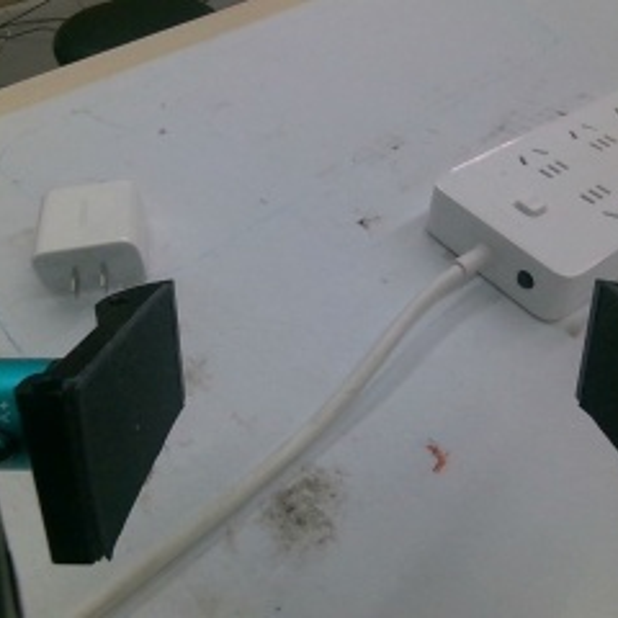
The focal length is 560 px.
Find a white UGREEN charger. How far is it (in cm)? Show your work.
Position in the image: (91, 227)
Opposite edges: (37, 244), (144, 232)
Span in pixels = √((144 − 37)² + (244 − 232)²) = 108 px
Real span ≈ 4.6 cm
Depth = focal length × real span ÷ span in pixels = 560 × 4.6 ÷ 108 = 23.9 cm
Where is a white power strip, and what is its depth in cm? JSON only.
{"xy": [583, 194], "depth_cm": 27.0}
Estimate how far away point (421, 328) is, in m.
0.25
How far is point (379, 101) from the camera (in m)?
0.39
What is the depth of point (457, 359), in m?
0.24
